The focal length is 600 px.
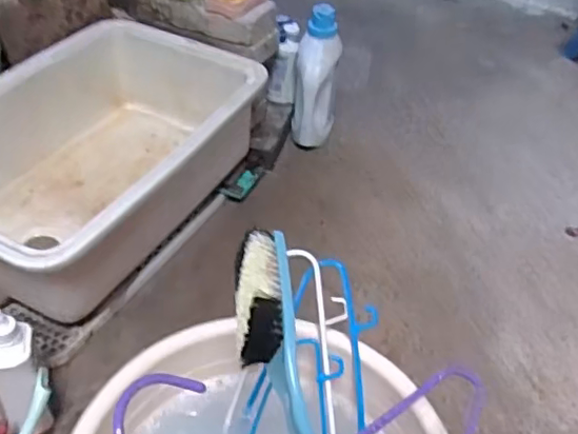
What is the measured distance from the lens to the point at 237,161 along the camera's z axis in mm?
1181

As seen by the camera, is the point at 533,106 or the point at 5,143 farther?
the point at 533,106

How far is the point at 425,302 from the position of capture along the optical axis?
3.376 ft

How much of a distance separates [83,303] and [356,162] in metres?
0.676

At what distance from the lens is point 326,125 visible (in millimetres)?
1320

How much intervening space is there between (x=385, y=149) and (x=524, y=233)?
0.355 metres

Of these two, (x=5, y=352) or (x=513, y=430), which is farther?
(x=513, y=430)

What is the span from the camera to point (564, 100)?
152.1 centimetres

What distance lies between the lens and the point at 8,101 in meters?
1.039

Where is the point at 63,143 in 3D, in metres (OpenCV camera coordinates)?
(-0.441, -0.144, 1.169)

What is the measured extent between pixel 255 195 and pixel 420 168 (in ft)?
1.231

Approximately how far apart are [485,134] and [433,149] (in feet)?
0.473

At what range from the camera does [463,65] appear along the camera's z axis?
1.589 metres

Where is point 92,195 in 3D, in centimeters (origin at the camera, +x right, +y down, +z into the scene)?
(-36.2, -4.0, 110.1)

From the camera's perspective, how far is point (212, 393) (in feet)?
2.101

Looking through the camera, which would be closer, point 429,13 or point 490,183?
point 490,183

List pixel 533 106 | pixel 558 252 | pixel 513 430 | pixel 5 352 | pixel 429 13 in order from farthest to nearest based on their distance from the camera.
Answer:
pixel 429 13, pixel 533 106, pixel 558 252, pixel 513 430, pixel 5 352

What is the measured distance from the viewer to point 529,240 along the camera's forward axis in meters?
1.160

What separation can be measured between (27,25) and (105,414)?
2.826ft

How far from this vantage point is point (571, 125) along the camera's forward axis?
144.4 cm

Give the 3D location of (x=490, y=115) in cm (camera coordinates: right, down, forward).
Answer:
(48.4, -24.5, 144.4)

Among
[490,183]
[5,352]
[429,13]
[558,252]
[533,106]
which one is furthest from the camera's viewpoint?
[429,13]

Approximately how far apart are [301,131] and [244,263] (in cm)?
93.7
